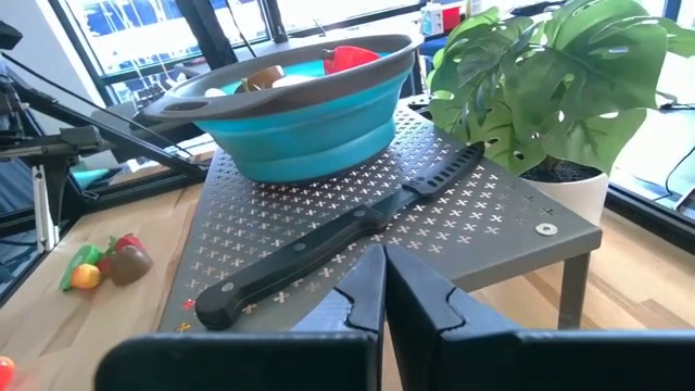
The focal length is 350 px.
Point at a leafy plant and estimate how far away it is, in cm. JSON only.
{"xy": [544, 85], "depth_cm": 23.1}
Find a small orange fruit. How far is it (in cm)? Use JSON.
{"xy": [85, 280], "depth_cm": 43.2}
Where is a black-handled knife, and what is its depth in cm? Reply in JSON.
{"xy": [266, 276], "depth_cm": 16.8}
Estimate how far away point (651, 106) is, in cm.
20.8
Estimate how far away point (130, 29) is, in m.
3.027
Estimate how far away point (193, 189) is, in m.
0.655
